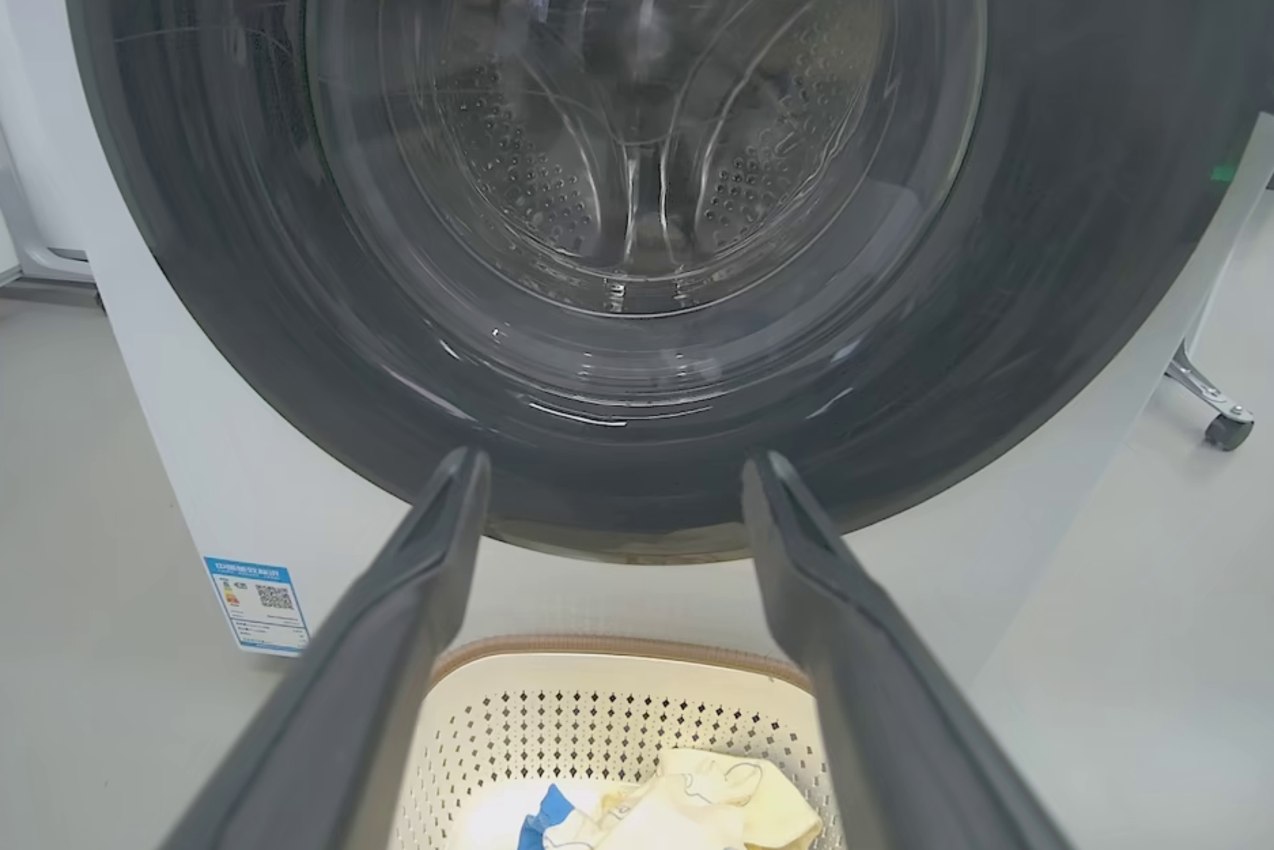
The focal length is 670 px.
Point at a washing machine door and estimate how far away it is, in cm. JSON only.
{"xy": [191, 238], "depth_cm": 31.3}
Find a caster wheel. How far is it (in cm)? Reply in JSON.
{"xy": [1228, 426], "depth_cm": 91.7}
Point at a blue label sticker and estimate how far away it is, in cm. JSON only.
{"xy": [257, 603], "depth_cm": 50.1}
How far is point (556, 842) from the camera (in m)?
0.35
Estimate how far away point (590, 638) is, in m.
0.44
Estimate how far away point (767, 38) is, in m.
0.32
